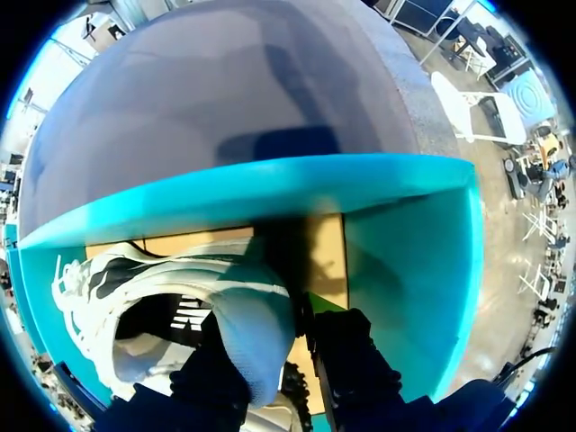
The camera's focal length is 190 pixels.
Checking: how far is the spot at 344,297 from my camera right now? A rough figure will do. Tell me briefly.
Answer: Roughly 7 inches from the viewpoint.
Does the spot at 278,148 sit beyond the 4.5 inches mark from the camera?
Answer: yes
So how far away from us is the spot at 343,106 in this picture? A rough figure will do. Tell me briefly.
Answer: 7 inches from the camera.
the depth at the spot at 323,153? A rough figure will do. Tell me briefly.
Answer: About 7 inches.
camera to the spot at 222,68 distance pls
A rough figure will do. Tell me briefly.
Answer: 7 inches.
